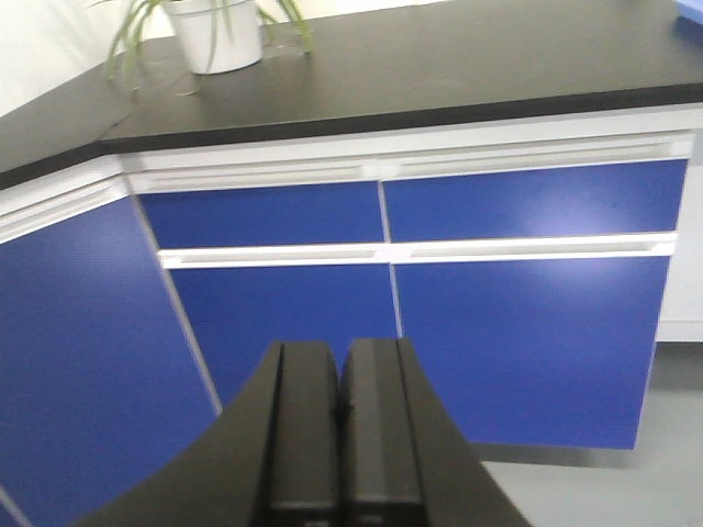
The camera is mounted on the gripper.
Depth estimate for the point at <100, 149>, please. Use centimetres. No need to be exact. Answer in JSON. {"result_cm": 75}
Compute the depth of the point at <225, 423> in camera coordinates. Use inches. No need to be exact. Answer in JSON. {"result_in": 3}
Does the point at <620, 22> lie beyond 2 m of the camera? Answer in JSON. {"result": false}
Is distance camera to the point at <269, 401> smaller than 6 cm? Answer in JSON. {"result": false}
